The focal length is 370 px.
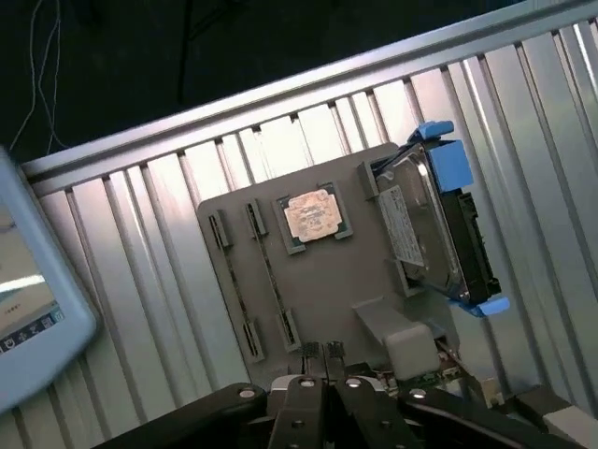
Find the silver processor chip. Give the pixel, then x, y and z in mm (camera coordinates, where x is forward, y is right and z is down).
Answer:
[313, 216], at (346, 15, -12)

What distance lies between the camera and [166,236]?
1.212 feet

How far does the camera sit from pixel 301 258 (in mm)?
359

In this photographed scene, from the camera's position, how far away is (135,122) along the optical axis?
1.171 metres

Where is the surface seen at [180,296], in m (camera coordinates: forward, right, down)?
(0.366, -0.117, 0.067)

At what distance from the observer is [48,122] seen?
3.896 feet

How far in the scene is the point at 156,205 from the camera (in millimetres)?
371

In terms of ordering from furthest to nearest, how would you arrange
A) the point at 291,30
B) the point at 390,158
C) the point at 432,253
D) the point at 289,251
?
the point at 291,30
the point at 289,251
the point at 390,158
the point at 432,253

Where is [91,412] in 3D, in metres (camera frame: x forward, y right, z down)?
(0.365, -0.207, 0.183)

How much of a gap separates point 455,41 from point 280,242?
0.270 meters

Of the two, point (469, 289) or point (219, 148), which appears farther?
point (219, 148)

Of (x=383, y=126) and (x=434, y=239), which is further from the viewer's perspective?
(x=383, y=126)

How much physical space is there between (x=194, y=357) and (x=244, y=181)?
0.599 ft

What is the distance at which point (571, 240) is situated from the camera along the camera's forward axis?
0.367 m

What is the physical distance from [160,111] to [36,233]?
937 millimetres

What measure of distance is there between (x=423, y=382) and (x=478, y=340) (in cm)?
11.6

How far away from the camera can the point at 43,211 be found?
0.366 meters

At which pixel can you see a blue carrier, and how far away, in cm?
(449,160), 21.0 cm

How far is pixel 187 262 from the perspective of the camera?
1.200ft
